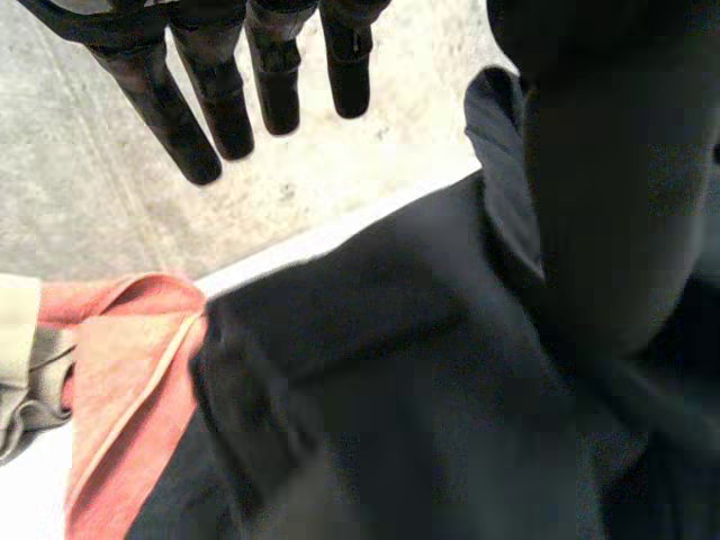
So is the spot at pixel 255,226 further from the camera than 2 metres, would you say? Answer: No
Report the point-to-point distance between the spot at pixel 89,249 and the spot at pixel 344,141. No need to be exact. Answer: 0.41 metres
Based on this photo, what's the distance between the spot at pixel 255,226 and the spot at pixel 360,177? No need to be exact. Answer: 0.21 metres
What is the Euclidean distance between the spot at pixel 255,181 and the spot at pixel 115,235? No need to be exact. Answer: 0.21 metres
